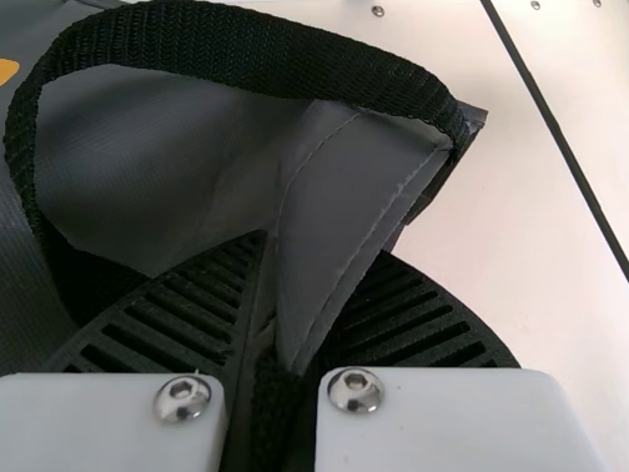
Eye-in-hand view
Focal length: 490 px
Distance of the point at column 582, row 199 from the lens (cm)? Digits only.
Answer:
52.8
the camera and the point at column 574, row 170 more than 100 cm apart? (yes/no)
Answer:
no
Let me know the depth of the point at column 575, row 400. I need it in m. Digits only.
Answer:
0.442
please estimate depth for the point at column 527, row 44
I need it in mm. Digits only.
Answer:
580
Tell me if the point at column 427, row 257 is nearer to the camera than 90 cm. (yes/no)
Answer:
yes
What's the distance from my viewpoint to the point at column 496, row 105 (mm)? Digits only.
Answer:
525
